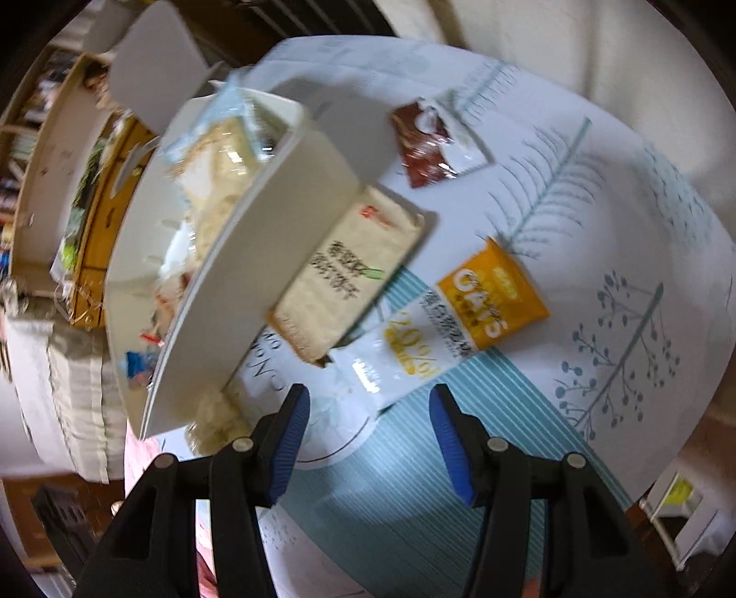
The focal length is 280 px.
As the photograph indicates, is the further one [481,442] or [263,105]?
[263,105]

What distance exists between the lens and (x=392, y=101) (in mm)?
187

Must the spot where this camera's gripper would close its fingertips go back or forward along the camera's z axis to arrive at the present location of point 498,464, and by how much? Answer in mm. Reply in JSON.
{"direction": "back", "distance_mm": 66}

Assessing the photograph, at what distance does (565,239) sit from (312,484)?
0.253 m

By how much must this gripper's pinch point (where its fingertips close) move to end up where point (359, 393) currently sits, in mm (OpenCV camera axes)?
(-7, 15, 54)

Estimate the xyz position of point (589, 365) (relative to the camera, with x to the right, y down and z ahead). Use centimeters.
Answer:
(12.8, 2.9, 12.4)

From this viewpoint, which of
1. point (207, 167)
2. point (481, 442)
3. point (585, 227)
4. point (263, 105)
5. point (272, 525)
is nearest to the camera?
point (481, 442)

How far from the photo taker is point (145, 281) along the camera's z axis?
0.316 m

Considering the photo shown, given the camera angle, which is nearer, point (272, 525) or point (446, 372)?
point (446, 372)

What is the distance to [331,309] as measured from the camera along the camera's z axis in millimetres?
182

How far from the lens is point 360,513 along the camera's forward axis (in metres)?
0.178

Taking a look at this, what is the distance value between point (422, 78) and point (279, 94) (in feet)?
0.601

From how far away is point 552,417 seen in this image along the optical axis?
0.132 meters

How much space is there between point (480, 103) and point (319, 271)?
17.8 centimetres

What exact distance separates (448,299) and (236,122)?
194 millimetres

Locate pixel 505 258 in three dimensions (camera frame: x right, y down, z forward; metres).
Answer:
(0.074, -0.031, 0.138)

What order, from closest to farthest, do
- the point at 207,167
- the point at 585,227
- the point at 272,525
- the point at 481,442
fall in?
the point at 481,442 → the point at 585,227 → the point at 207,167 → the point at 272,525

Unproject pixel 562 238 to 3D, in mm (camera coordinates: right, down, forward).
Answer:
(115, -46, 134)

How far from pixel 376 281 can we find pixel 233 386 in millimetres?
174

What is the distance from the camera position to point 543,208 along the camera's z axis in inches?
5.49

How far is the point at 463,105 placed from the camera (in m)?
0.162

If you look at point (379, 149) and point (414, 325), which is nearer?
point (414, 325)

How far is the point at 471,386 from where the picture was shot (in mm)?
154

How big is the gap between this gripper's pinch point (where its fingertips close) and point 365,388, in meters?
0.051

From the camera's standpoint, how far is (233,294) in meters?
0.163

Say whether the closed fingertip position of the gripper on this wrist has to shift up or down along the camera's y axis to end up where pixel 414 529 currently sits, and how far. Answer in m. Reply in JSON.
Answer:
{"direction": "down", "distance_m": 0.118}

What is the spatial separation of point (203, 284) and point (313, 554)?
0.257 m
